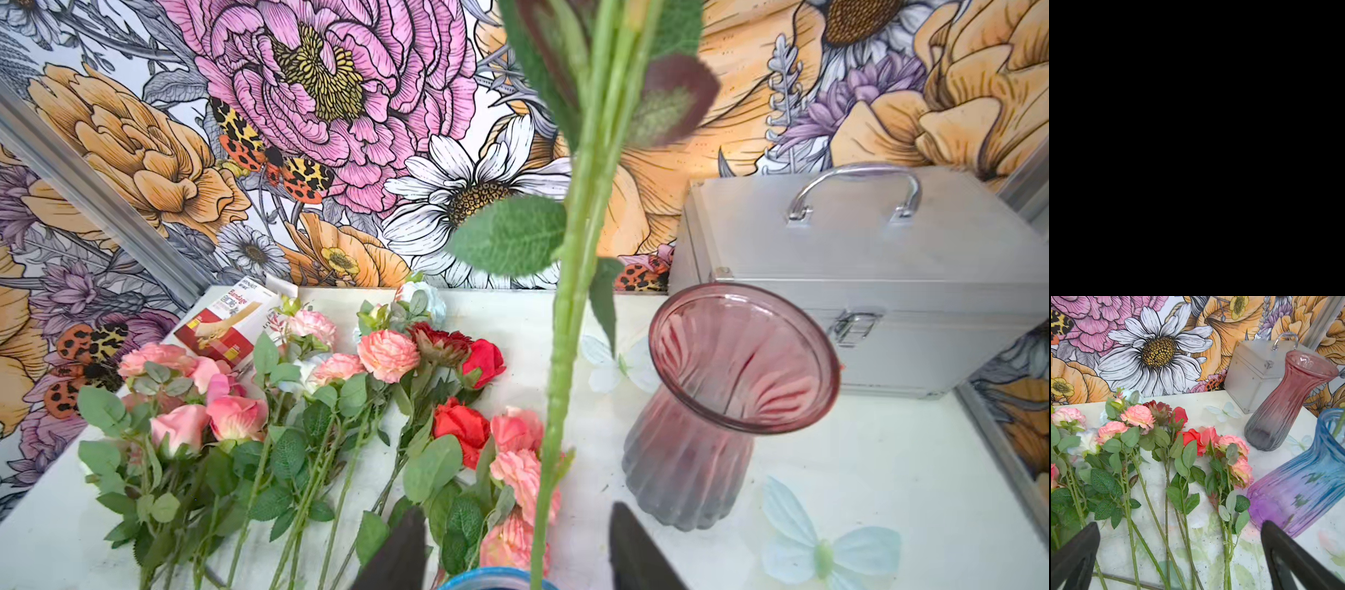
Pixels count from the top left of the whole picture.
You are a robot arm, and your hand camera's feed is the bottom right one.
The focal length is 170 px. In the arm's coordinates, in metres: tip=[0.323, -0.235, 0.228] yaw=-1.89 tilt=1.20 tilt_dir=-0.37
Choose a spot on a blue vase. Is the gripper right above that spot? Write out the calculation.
Blue vase: pixel (1333, 474)
Going straight down, the gripper lands at: (1166, 572)
Offset right in the image: about 0.181 m
Offset up in the image: about 0.070 m
Image right, in the arm's axes = (cos(yaw), sin(yaw)) = (cos(-1.89), sin(-1.89)) = (-0.314, -0.949)
Image up, in the arm's axes = (-sin(yaw), cos(yaw)) = (0.949, -0.314)
Move = offset right * image right + offset up * image up = 0.181 * (-0.314, -0.949) + 0.070 * (0.949, -0.314) = (0.010, -0.194) m
New position = tip + move = (0.323, -0.235) + (0.010, -0.194) = (0.333, -0.429) m
Length of the move = sqrt(0.010^2 + (-0.194)^2) = 0.194 m
Lined up (within 0.02 m)? 0.194 >= 0.02, so no
